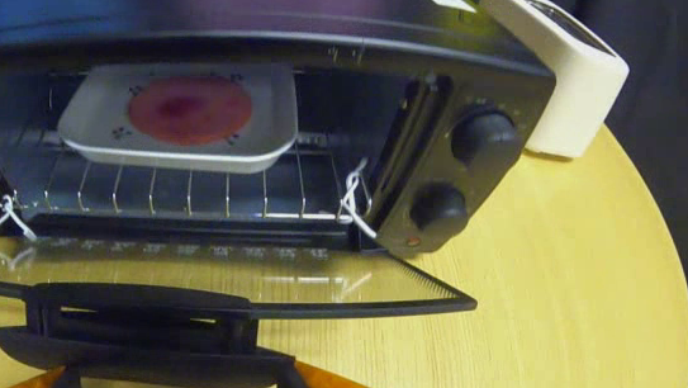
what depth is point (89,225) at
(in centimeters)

20.7 cm.

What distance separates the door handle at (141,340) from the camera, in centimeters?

12.6 cm.

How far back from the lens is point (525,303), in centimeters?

28.5 cm.

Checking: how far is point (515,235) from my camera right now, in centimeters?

33.3 cm.

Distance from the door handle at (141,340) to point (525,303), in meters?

0.268 m.

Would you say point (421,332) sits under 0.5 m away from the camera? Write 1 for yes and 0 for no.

1

